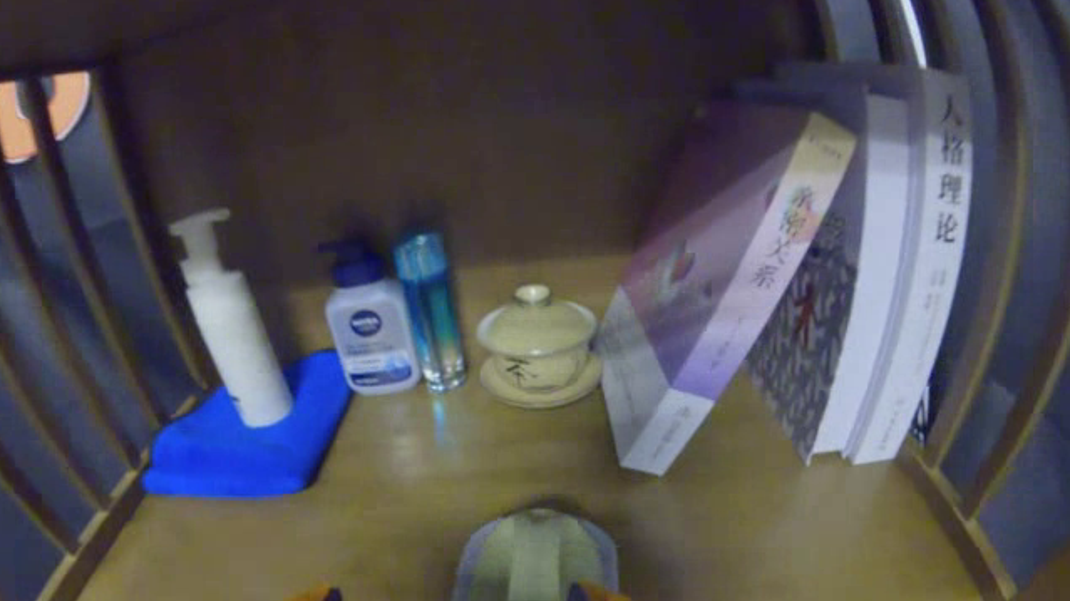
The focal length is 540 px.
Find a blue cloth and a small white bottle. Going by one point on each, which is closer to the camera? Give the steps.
Blue cloth: at (223, 459), depth ≈ 33.5 cm
Small white bottle: at (365, 308), depth ≈ 37.1 cm
Comparison: 33.5 < 37.1
Answer: blue cloth
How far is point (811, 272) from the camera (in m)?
0.254
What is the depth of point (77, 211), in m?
0.291
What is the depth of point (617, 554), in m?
0.253
